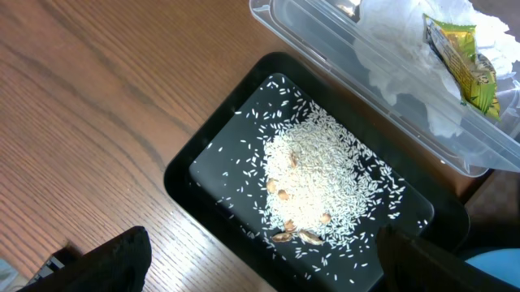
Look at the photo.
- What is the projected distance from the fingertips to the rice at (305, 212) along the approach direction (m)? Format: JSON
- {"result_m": 0.164}
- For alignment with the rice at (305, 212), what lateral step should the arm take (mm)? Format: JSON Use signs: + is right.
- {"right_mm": 50}
